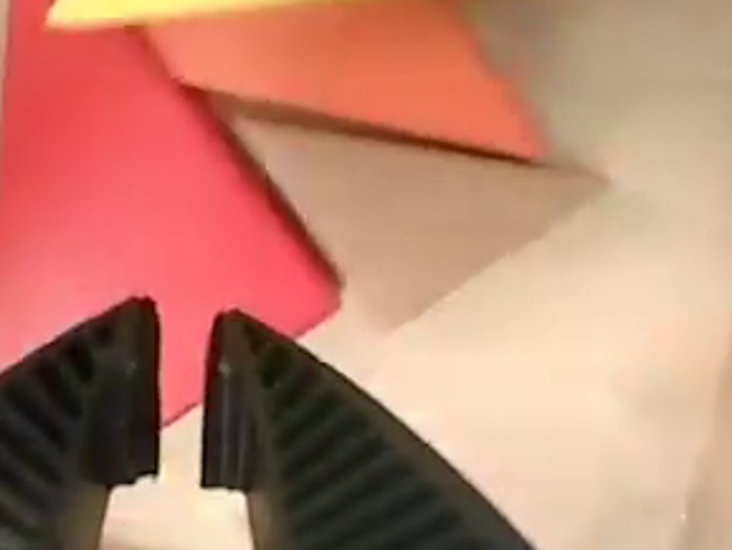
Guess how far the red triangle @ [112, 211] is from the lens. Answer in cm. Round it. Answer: Close to 16cm.
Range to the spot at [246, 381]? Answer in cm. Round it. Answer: About 11cm from the camera.
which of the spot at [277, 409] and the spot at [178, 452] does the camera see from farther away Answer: I'd go with the spot at [178, 452].
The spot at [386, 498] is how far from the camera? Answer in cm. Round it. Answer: The camera is 10cm from the spot at [386, 498].
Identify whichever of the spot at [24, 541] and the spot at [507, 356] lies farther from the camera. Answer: I think the spot at [507, 356].
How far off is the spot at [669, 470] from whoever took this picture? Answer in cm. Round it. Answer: Its depth is about 17cm.
